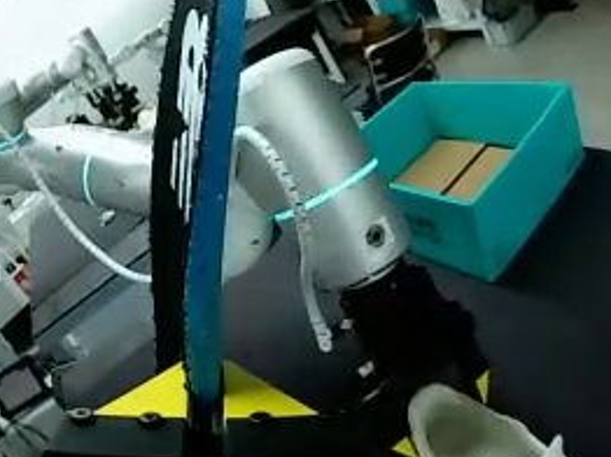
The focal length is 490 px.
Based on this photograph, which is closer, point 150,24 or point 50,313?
point 50,313

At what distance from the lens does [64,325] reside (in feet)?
4.040

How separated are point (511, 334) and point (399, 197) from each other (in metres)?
0.253

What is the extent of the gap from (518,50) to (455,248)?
2907mm

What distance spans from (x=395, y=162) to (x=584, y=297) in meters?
0.504

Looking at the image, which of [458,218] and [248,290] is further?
[248,290]

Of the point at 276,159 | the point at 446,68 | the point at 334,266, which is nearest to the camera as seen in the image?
the point at 276,159

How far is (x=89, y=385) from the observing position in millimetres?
892

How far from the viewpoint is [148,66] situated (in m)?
4.036

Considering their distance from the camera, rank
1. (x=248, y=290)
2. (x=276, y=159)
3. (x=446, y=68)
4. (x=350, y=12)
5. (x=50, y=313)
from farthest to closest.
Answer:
1. (x=350, y=12)
2. (x=446, y=68)
3. (x=50, y=313)
4. (x=248, y=290)
5. (x=276, y=159)

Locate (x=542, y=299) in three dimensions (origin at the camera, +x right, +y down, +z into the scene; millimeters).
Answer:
(310, 96, 582)

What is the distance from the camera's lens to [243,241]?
38.9 cm

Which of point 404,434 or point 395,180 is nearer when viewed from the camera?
point 404,434

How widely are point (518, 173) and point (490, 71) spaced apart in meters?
2.695

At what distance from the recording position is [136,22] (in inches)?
172.75

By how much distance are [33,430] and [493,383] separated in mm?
1844

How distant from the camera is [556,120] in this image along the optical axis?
2.144 feet

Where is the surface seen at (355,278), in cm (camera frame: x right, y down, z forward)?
(4.0, 4.0, 38.6)

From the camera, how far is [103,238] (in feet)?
5.166

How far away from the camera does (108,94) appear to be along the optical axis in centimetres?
161.8

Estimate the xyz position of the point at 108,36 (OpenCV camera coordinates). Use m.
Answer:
(-1.901, -1.902, 4.288)

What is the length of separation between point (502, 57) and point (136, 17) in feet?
11.390

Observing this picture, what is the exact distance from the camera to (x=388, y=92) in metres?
1.792
